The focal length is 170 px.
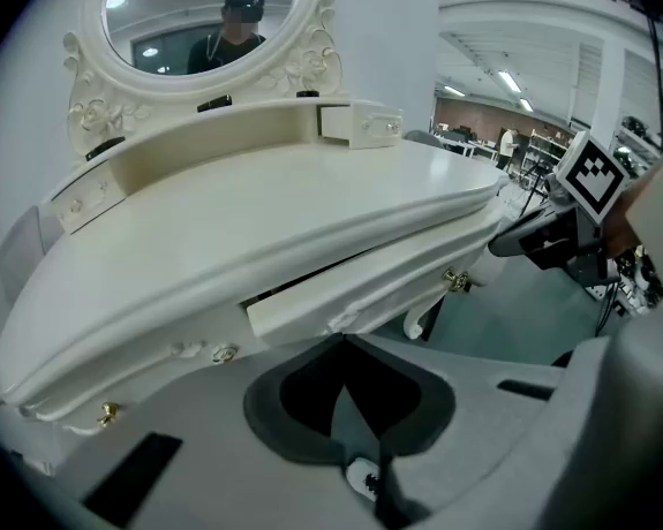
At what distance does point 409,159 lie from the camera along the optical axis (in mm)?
210

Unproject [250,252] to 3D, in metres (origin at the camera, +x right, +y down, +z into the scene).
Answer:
(-0.040, -0.006, 0.081)

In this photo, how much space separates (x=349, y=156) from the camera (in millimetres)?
213

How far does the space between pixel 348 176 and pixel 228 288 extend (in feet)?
0.446

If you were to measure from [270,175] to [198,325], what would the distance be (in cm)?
15.1

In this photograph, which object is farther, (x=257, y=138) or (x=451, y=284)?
(x=257, y=138)

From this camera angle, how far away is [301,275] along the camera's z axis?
10.3 cm

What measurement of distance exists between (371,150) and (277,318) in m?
0.284

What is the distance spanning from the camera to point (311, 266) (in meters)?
0.101

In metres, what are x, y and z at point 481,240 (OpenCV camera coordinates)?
(0.188, -0.028, 0.173)

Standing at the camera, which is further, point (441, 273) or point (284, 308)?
point (441, 273)

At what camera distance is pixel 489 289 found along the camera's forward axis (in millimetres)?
940

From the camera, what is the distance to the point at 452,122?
3551 mm

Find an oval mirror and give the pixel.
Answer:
[204,10]

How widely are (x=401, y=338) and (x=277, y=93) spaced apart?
101.4 centimetres

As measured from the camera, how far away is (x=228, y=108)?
198 mm

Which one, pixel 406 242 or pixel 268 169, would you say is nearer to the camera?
pixel 406 242

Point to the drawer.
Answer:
[337, 303]

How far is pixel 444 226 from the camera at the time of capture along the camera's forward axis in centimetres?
15.0
